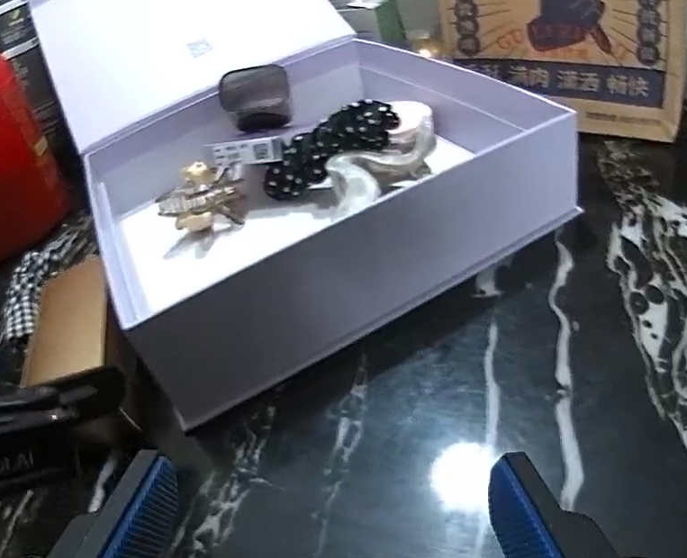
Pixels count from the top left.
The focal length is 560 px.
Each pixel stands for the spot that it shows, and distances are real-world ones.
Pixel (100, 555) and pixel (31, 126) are 40cm apart.
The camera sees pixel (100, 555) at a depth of 8cm.
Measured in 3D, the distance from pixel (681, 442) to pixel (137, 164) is 37cm.
